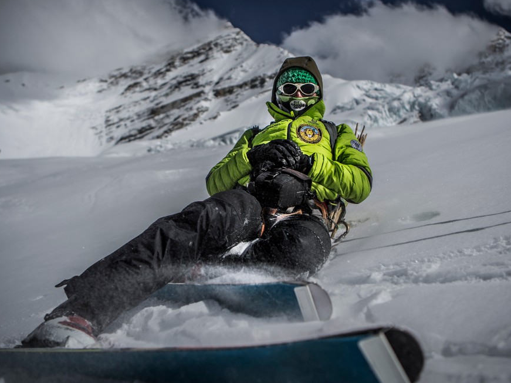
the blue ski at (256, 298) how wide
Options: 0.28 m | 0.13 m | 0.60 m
0.13 m
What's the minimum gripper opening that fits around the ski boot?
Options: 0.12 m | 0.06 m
0.12 m
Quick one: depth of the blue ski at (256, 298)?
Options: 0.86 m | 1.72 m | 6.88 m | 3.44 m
1.72 m
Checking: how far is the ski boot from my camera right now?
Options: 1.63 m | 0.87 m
1.63 m
